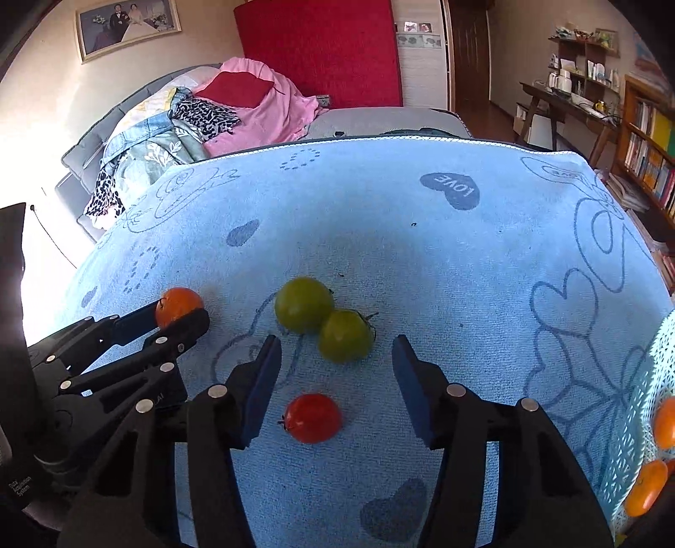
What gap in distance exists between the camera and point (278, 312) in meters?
0.15

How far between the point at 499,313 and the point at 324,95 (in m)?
3.03

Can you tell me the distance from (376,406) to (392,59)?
3.02 metres

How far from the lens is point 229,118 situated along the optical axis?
1020 mm

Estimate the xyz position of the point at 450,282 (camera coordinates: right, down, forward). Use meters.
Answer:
(0.080, 0.004, 0.167)

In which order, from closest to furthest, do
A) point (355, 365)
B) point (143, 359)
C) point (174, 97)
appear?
point (143, 359)
point (355, 365)
point (174, 97)

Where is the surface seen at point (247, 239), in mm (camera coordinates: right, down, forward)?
(-81, -35, 233)

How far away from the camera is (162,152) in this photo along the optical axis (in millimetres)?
733

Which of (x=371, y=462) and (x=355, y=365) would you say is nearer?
(x=371, y=462)

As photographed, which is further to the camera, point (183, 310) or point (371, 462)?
point (183, 310)

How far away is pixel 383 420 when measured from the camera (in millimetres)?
119

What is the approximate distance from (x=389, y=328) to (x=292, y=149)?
34.3 centimetres

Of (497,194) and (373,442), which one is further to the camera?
(497,194)

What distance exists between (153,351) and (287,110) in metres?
1.76

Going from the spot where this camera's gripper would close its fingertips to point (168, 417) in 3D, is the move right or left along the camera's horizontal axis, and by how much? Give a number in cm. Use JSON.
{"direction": "left", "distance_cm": 5.6}

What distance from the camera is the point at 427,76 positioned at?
2.20m

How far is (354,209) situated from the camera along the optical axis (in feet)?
0.77

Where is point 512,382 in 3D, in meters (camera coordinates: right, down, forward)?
(0.102, 0.061, 0.114)

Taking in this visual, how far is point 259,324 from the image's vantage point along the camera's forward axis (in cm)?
17.1

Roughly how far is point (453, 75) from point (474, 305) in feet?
11.10

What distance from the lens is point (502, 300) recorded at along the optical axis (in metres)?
0.15

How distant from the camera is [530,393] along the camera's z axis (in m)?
0.11

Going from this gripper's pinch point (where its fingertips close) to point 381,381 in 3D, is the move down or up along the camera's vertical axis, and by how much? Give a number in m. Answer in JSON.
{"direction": "down", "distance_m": 0.022}

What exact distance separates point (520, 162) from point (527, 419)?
0.35 metres

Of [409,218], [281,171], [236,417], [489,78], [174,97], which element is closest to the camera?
[236,417]

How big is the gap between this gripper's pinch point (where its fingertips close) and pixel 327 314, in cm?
2.4

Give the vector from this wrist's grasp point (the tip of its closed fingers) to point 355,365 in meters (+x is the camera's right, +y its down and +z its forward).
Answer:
(0.011, 0.015, 0.014)
